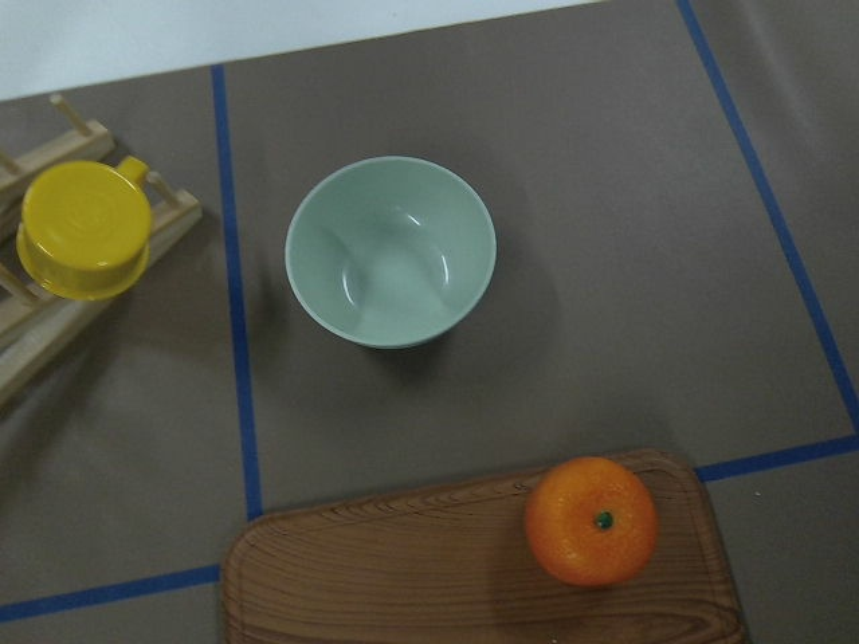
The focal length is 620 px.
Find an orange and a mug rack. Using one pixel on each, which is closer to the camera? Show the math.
Orange: pixel (592, 523), depth ≈ 34.4 cm
Mug rack: pixel (40, 322), depth ≈ 40.0 cm
Comparison: 34.4 < 40.0
Closer: orange
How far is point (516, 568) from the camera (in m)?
0.38
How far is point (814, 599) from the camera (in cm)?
38.3
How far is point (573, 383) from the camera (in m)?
0.43
